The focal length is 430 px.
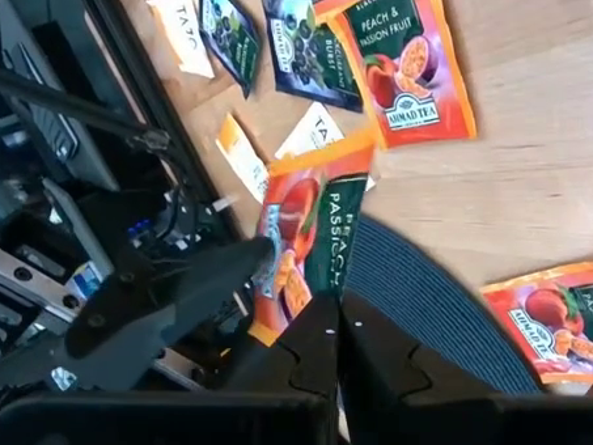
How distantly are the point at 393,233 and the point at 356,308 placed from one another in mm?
201

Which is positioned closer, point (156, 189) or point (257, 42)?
point (257, 42)

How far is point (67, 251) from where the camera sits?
19.5 centimetres

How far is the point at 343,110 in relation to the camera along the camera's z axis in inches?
10.29

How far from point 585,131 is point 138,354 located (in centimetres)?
18.8

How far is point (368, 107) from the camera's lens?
9.34 inches

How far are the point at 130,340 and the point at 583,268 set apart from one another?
190mm

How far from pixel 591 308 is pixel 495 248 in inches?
1.96

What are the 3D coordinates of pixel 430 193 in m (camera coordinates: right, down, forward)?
(0.075, -0.016, 0.238)

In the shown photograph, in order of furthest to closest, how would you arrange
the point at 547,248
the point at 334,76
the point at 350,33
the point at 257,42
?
the point at 257,42 → the point at 334,76 → the point at 350,33 → the point at 547,248

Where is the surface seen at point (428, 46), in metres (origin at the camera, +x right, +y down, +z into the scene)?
(0.058, -0.077, 0.187)

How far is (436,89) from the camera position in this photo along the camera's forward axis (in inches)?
7.66

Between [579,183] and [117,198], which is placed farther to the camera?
[117,198]

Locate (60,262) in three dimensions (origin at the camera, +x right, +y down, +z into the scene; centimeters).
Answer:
(-10.7, 1.8, 19.2)

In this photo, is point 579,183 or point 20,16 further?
point 20,16

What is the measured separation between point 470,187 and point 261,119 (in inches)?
7.53

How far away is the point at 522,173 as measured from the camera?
0.186 m

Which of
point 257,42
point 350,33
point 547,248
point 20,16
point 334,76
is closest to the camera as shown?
point 547,248

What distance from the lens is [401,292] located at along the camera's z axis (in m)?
0.309

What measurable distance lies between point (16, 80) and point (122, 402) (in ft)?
1.662

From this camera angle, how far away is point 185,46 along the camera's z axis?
0.373 meters

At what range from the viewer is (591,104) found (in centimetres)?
15.1

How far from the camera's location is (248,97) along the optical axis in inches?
13.40
